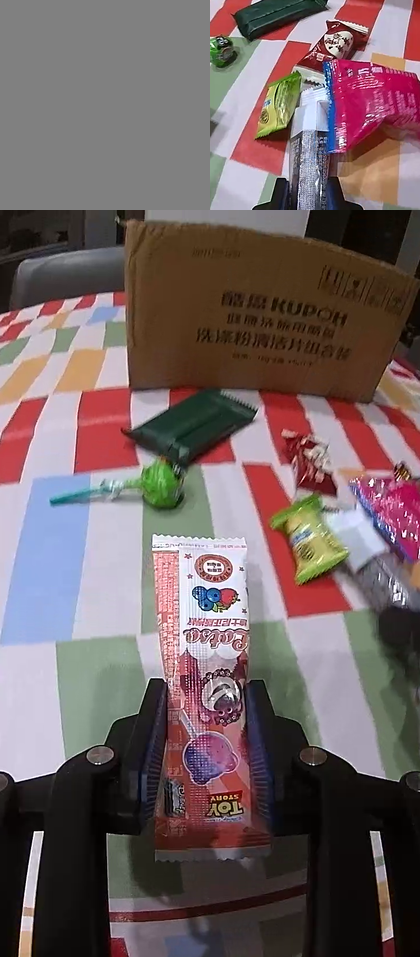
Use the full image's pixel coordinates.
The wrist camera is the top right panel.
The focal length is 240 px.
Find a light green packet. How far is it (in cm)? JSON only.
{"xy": [278, 107], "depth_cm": 14.1}
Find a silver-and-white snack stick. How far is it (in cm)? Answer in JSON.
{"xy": [309, 159], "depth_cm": 11.9}
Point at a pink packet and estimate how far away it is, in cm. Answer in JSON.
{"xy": [377, 105], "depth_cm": 11.9}
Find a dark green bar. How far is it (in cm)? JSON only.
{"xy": [280, 10], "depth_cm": 20.9}
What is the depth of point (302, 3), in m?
0.21
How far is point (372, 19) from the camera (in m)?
0.20
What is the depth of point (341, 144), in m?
0.12
